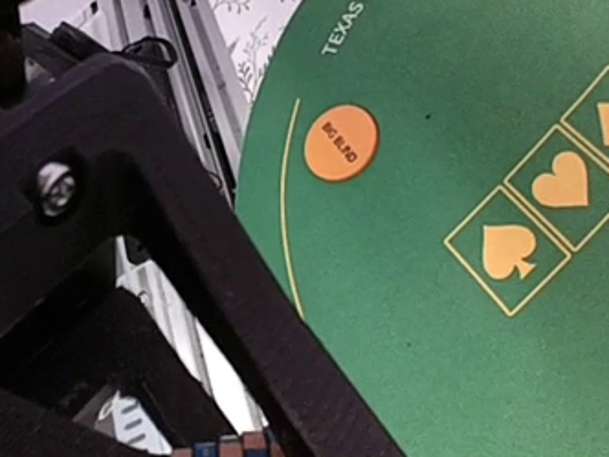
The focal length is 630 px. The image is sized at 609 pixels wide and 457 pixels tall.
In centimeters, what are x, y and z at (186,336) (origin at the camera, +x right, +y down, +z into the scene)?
(-7.5, 7.0, 39.2)

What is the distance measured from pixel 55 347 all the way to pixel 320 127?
0.972 feet

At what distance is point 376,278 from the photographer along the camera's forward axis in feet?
1.13

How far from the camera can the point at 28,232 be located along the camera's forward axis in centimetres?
7.1

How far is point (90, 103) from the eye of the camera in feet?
0.25

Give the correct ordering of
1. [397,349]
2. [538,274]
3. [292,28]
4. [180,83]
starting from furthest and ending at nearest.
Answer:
[180,83], [292,28], [397,349], [538,274]

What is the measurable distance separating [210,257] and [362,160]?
0.29 metres

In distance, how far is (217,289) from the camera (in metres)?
0.08

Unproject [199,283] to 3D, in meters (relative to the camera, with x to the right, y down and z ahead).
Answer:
(-0.013, 0.007, 0.078)

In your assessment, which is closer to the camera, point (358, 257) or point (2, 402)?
point (2, 402)

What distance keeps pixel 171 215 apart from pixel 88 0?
0.60m

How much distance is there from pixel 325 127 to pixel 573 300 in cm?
18.3

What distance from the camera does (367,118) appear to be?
1.220 ft

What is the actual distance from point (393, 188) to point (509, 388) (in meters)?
0.13

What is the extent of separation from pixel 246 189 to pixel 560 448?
24.9 centimetres

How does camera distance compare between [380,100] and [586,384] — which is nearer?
[586,384]

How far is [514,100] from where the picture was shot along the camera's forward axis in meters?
0.33

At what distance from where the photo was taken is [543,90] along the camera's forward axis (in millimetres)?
322

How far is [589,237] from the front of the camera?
28.9cm

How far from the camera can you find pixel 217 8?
485 mm

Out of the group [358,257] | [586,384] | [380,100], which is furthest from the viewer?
[380,100]

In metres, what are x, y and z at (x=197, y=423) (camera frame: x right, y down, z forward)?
(-0.019, 0.035, 0.108)

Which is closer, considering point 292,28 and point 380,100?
point 380,100
